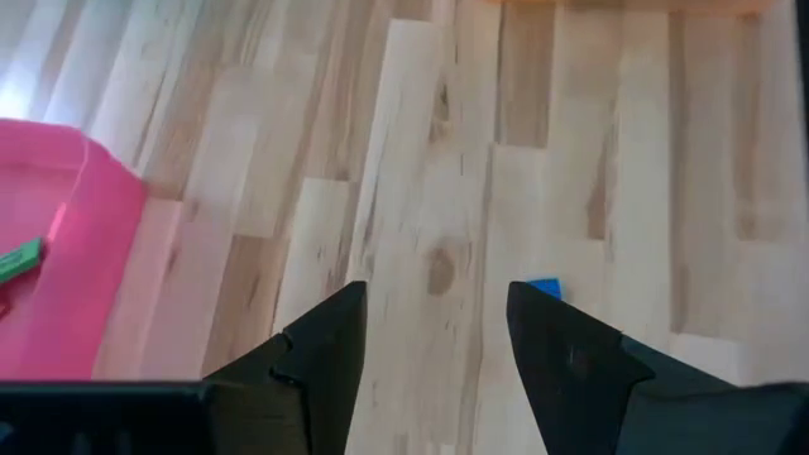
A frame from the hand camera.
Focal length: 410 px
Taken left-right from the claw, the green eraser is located 11.1 inches left.
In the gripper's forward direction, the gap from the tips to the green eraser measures 6.5 inches.
